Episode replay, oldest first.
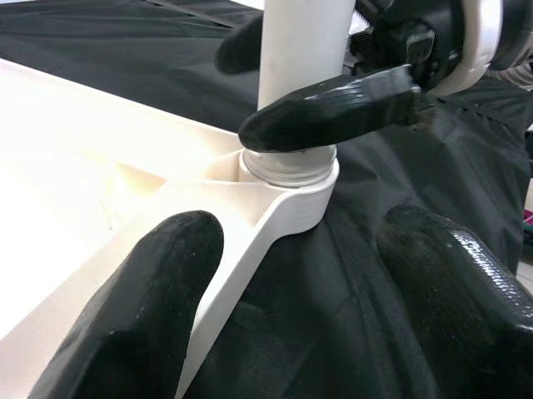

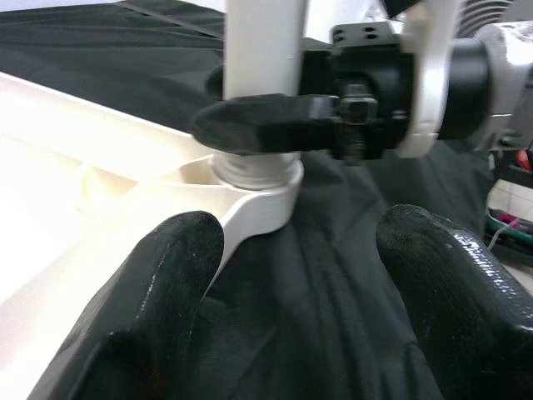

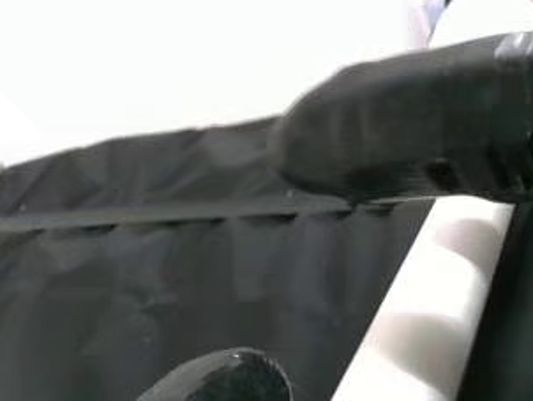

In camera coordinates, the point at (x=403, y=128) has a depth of 14 centimetres.
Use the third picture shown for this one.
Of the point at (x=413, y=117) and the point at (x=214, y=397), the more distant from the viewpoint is the point at (x=413, y=117).
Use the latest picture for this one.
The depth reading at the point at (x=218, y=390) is 8 centimetres.
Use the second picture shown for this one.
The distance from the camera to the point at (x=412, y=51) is 14 centimetres.
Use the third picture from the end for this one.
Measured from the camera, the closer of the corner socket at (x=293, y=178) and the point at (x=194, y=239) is the point at (x=194, y=239).
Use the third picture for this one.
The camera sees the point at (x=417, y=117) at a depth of 14 centimetres.
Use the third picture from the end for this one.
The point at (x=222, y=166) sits 19 centimetres from the camera.
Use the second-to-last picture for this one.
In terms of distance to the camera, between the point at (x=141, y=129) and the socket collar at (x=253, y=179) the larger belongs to the point at (x=141, y=129).
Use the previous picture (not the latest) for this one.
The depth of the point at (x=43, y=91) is 23 centimetres.
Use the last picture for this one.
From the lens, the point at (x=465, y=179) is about 14 centimetres away.
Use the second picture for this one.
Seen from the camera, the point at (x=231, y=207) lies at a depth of 18 centimetres.
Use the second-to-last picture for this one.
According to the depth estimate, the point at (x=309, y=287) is 18 centimetres from the camera.
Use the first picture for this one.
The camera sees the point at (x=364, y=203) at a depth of 23 centimetres.
